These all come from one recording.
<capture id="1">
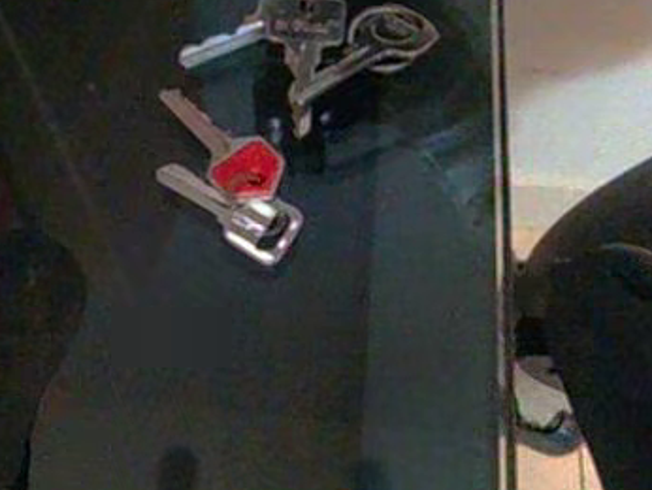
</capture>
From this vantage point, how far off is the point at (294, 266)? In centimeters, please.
approx. 22.5 centimeters
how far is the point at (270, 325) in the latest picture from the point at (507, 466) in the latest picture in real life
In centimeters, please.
approx. 7.4 centimeters
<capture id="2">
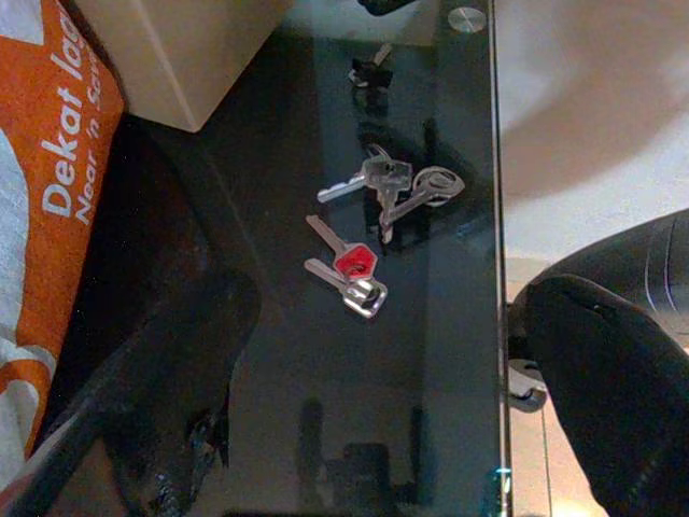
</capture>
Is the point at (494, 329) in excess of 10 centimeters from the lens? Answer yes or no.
yes
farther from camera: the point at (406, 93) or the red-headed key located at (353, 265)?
the point at (406, 93)
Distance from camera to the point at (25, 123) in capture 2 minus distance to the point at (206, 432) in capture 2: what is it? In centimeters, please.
approx. 11.0 centimeters
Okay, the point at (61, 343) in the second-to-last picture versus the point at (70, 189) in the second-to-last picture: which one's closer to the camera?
the point at (61, 343) in the second-to-last picture
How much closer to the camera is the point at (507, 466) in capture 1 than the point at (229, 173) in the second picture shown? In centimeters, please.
4.3 centimeters
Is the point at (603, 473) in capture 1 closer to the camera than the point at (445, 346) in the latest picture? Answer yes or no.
yes
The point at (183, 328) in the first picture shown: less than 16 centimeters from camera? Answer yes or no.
no
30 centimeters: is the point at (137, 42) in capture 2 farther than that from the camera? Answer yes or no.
no
